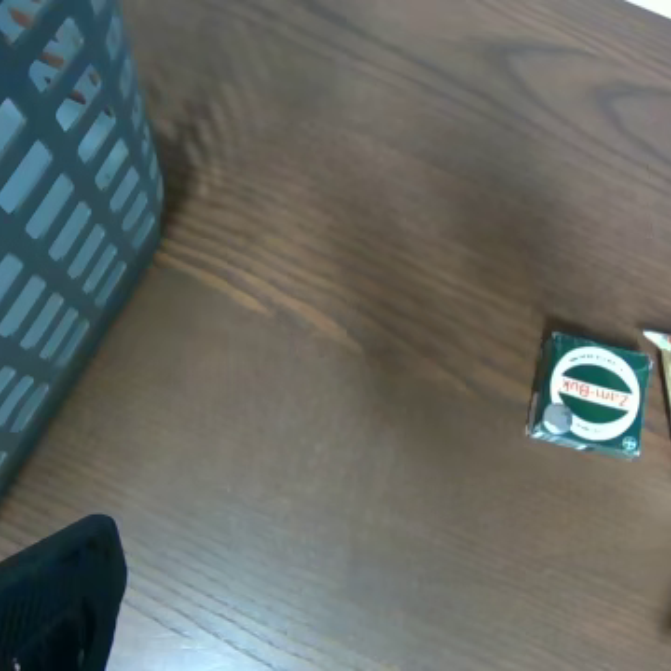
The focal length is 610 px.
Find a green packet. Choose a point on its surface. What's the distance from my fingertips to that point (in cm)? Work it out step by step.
Where the fingertips would meet: pixel (405, 551), depth ≈ 9.5 cm
Green packet: pixel (589, 381), depth ≈ 35.8 cm
Forward = object depth − fingertip depth = 35.8 − 9.5 = 26.3 cm
Right of the fingertips ≈ 10.6 cm
Down from the fingertips ≈ -0.8 cm
Straight-line distance = √(forward² + right² + down²) = √(26.3² + 10.6² + (-0.8)²) = 28.4 cm
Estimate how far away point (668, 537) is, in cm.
36.4
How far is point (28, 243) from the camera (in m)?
0.227
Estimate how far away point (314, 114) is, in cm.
42.2
